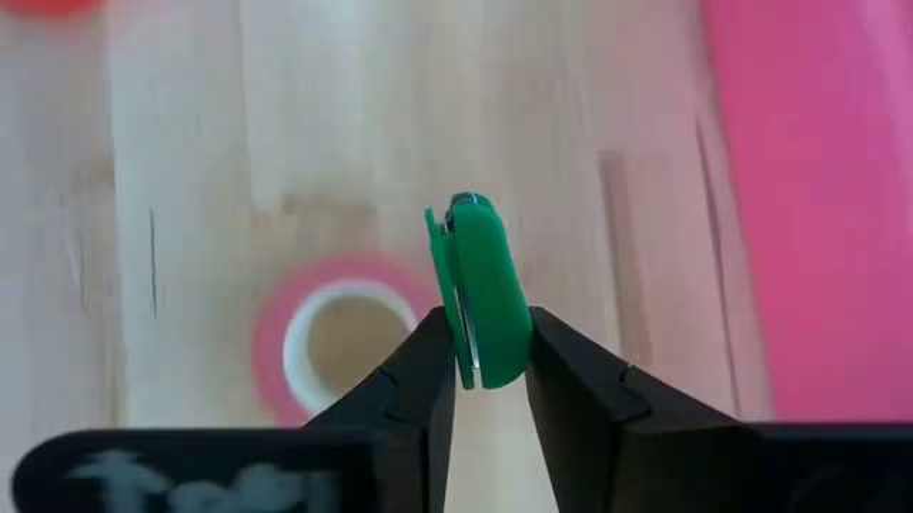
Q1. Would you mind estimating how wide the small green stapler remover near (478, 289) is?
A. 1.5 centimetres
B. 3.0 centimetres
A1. A

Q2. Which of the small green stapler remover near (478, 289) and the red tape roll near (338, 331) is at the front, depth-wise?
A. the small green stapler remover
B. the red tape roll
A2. A

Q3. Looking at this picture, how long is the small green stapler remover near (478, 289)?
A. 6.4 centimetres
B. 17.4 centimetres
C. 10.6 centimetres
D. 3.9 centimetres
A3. D

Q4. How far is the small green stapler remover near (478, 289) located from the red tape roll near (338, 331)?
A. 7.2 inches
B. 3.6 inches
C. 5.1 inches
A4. B

